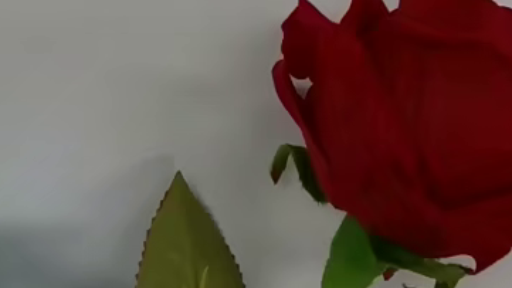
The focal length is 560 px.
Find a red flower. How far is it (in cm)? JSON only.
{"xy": [443, 121], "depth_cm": 10.9}
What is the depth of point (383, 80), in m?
0.111
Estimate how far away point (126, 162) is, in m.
0.167
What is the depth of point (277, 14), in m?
0.168
